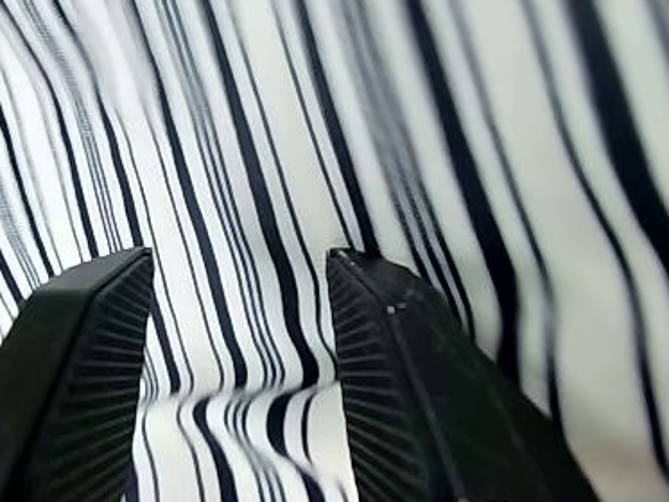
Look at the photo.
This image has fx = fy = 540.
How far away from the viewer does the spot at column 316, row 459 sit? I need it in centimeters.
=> 10.8 cm
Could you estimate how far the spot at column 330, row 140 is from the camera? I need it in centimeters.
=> 10.1 cm
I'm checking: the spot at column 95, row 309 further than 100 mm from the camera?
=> No
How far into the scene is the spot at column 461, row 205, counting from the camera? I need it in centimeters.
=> 9.2 cm
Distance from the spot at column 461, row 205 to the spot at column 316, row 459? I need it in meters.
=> 0.057 m
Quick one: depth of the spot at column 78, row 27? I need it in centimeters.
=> 12.1 cm
